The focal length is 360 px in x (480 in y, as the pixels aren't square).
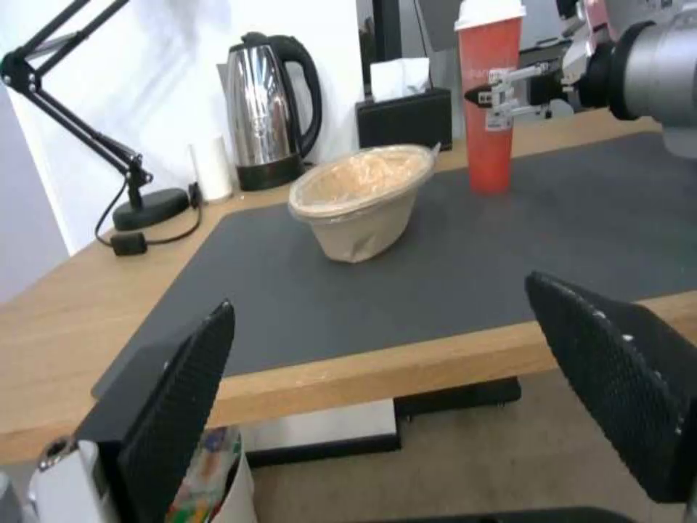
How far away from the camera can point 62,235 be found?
3.162 ft

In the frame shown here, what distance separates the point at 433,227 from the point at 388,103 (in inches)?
14.73

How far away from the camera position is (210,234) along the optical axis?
0.575 m

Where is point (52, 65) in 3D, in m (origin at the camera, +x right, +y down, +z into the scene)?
(-0.531, -0.271, 0.623)

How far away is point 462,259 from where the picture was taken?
0.369 meters

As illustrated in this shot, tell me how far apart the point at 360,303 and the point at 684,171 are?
47.4cm

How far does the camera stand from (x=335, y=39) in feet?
2.663

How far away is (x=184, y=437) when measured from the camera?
0.281ft

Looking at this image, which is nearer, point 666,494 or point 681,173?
point 666,494

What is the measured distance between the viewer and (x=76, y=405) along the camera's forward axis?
0.928 feet

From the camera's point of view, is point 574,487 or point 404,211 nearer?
point 404,211

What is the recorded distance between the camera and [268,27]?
80.6 cm

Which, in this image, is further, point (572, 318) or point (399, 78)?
point (399, 78)

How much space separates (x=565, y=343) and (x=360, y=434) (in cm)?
119.7

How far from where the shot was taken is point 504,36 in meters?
0.432

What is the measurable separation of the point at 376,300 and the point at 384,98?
1.791ft

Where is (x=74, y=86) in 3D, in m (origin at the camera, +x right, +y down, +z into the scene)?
(-0.667, -0.329, 0.844)

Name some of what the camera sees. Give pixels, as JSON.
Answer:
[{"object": "bowl", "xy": [363, 197]}]
